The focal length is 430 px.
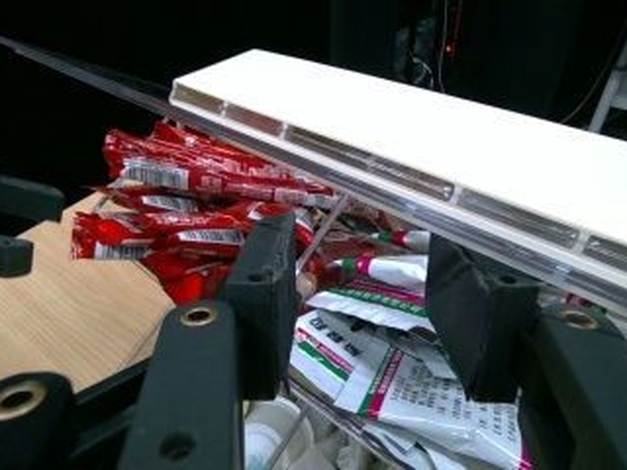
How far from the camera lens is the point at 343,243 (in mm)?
199

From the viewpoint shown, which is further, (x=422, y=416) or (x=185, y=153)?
(x=185, y=153)

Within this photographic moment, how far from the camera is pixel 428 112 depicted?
0.19 meters

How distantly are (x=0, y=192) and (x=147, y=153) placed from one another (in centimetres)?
12.9

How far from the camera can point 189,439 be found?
0.05 m

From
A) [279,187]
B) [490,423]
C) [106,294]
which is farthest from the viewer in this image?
[106,294]

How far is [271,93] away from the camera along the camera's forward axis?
0.22 metres

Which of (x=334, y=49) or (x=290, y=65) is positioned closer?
(x=290, y=65)

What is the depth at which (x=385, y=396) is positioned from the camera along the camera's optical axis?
5.64 inches

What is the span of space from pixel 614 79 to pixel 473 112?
1620 mm

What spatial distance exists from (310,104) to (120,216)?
10.8 centimetres

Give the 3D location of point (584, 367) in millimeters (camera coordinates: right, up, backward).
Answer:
(39, -19, -59)

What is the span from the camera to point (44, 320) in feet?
1.49

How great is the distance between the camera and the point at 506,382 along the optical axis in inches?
3.13

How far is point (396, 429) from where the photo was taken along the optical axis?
0.450 ft

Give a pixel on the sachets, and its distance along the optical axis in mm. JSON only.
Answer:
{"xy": [375, 369], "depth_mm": 159}

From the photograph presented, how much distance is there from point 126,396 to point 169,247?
0.12 metres

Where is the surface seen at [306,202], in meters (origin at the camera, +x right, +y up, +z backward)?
(-0.003, 0.016, -0.215)
